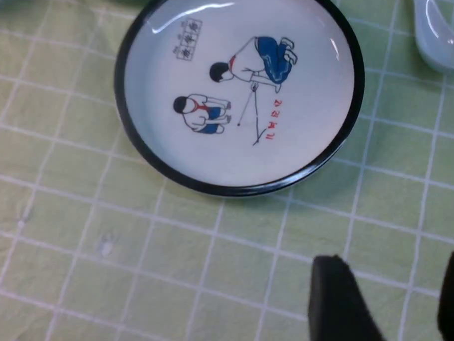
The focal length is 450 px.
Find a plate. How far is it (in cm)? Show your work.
Pixel: (240, 62)
Edges: (114, 88), (363, 88)
Size in pixels = 363 - 114 = 249 px
Real size ≈ 18.9 cm
Depth = focal length × real size / size in pixels = 450 × 18.9 / 249 = 34.2 cm
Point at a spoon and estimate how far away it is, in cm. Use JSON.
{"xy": [449, 54], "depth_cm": 35.1}
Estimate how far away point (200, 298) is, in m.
0.326
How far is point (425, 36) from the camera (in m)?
0.356
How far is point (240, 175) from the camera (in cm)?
33.6
